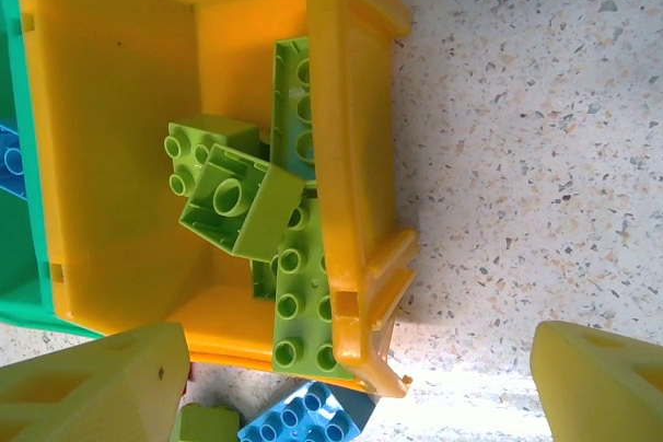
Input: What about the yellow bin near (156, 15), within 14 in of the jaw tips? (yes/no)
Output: Yes.
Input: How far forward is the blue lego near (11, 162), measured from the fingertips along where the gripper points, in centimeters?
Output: 12.0 cm.
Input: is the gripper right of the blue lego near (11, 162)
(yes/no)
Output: Yes.
